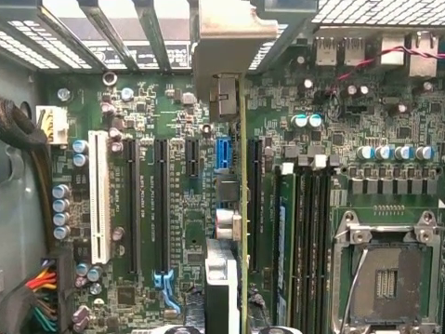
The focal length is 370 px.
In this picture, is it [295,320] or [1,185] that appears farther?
[295,320]

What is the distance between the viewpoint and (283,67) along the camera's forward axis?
9.79 inches

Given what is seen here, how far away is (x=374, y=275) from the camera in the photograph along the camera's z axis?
256 millimetres

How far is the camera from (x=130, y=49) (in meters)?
0.197

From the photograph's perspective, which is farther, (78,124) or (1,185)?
(78,124)

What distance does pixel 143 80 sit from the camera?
24.3 centimetres

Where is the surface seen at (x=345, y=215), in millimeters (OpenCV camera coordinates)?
(85, 34, 255)

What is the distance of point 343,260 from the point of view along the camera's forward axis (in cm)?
25.5

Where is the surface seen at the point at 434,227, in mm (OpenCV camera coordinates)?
(147, 42, 257)

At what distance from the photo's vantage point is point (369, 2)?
0.184 m

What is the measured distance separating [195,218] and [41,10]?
15.4 centimetres

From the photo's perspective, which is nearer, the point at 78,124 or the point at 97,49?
the point at 97,49

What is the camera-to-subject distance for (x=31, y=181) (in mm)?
228

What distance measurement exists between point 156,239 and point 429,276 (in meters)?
0.195

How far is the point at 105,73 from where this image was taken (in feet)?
0.789

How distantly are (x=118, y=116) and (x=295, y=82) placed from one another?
0.393ft

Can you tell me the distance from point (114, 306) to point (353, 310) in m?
0.168
